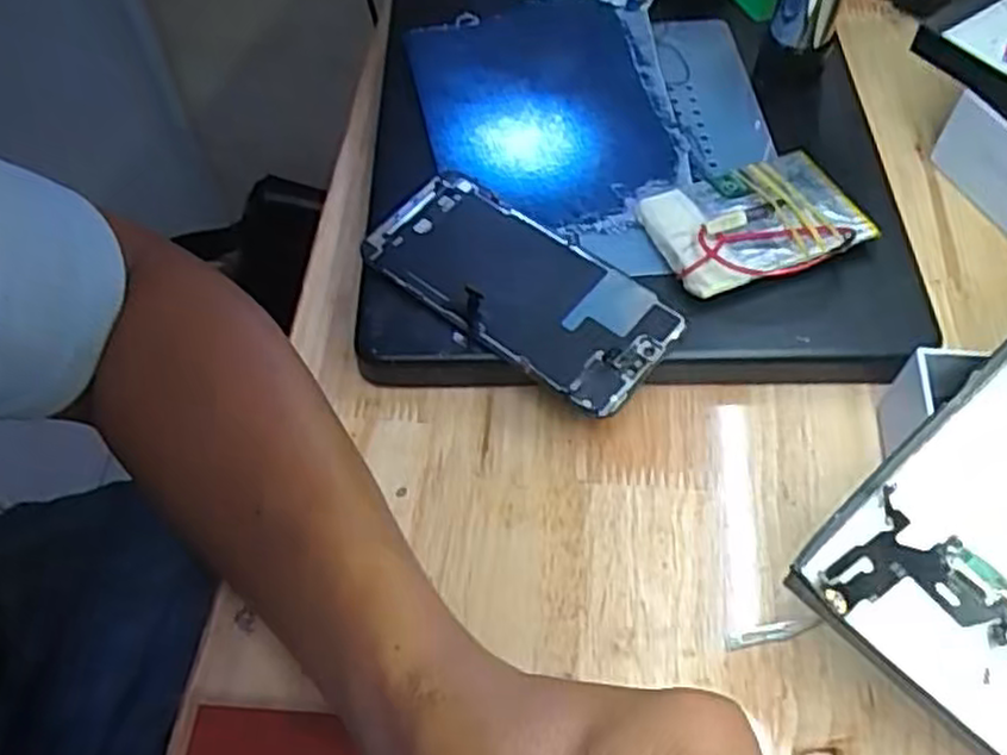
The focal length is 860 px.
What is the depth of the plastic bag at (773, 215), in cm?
40.1
